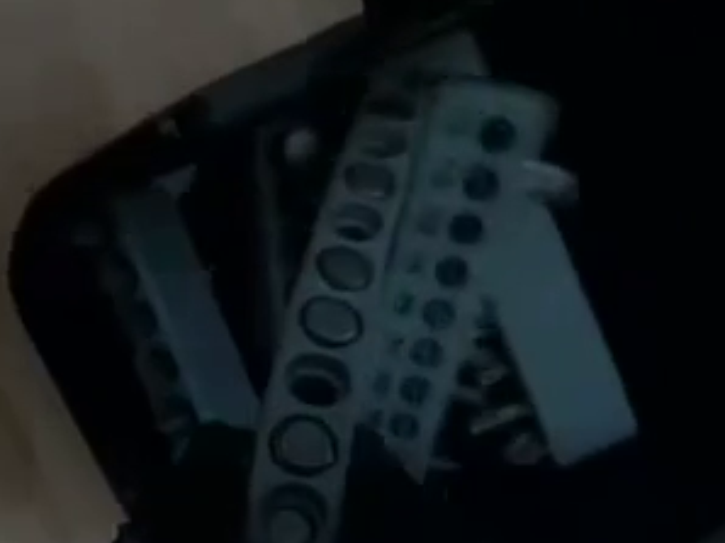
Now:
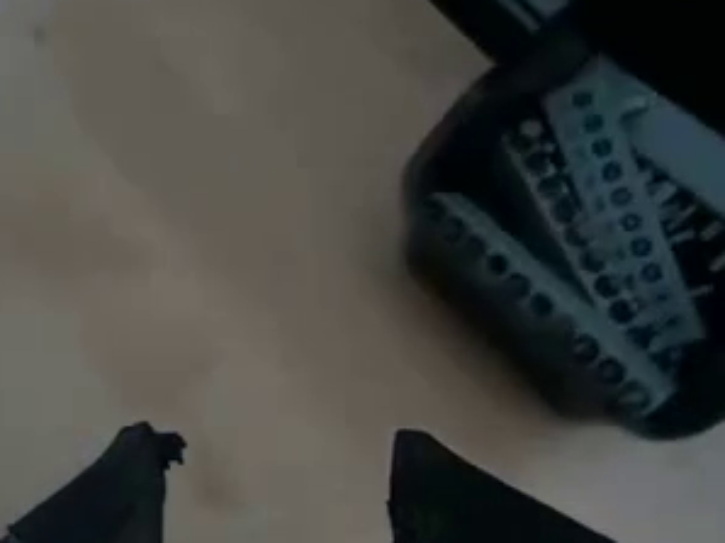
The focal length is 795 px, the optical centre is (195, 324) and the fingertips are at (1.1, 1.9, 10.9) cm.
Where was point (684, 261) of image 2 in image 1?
[450, 424]
